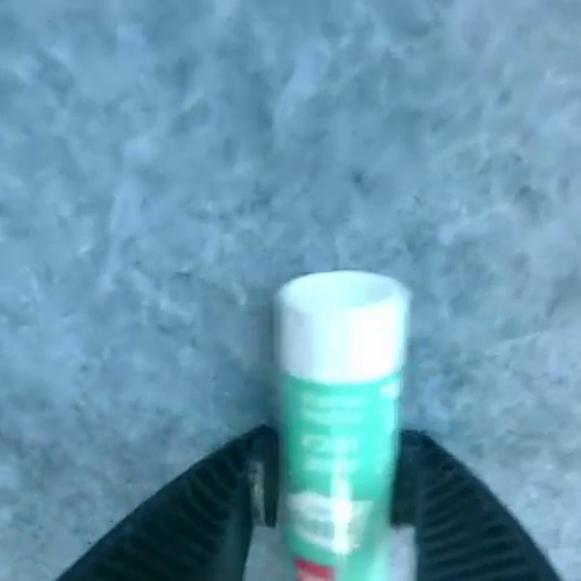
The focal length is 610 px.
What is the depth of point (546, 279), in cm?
10.6
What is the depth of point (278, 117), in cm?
9.6
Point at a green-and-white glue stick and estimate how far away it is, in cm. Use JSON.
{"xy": [339, 359], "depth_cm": 9.2}
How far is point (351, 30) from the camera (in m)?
0.09
